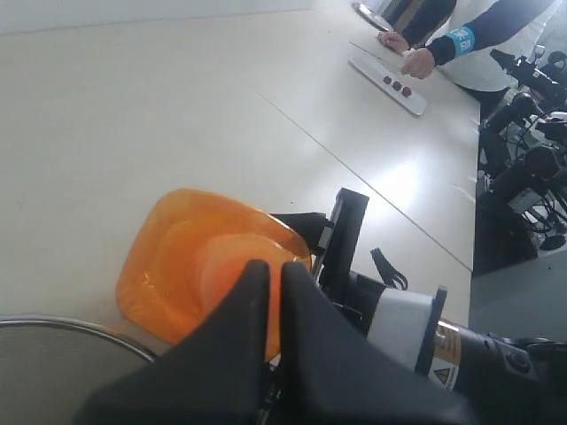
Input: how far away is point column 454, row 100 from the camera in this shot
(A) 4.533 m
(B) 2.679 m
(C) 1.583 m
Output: C
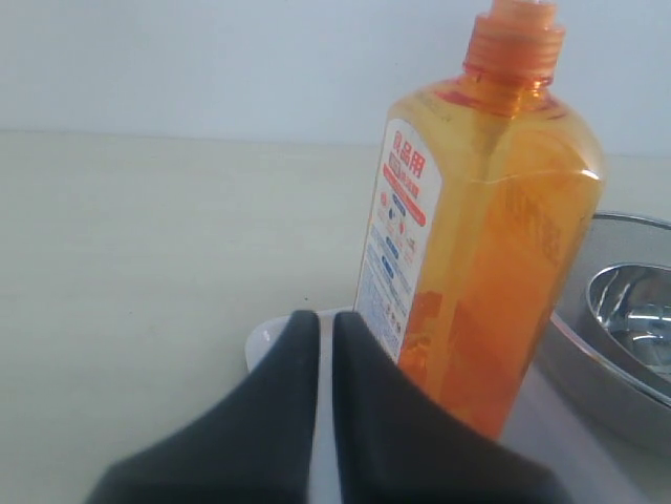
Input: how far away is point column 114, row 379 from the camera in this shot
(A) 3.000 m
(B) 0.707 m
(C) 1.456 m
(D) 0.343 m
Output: D
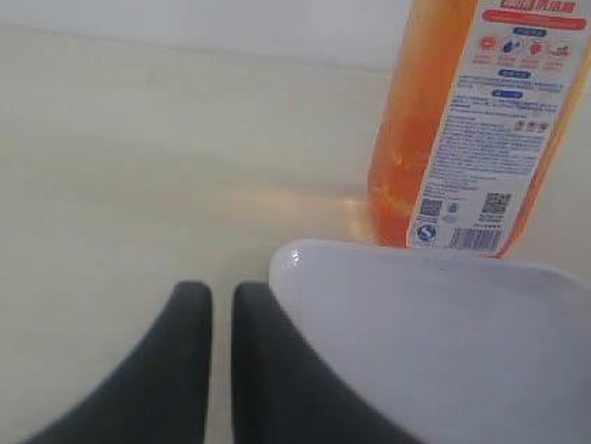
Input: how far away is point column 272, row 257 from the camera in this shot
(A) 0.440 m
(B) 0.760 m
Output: A
